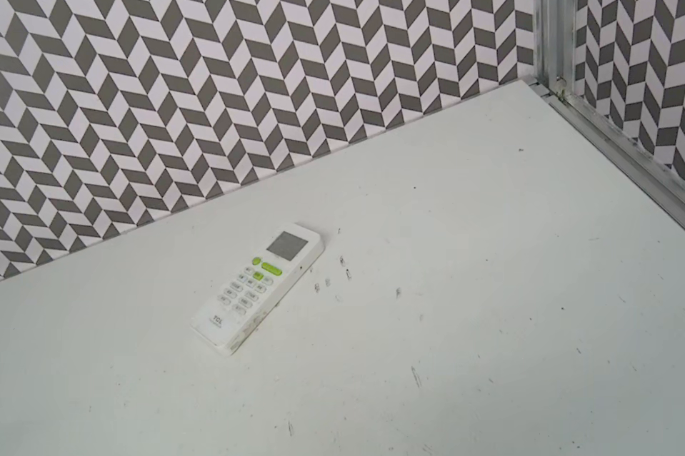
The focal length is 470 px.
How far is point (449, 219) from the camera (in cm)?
43.8
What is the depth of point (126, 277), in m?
0.532
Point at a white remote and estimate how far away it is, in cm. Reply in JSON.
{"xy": [233, 311], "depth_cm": 42.3}
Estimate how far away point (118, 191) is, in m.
0.597
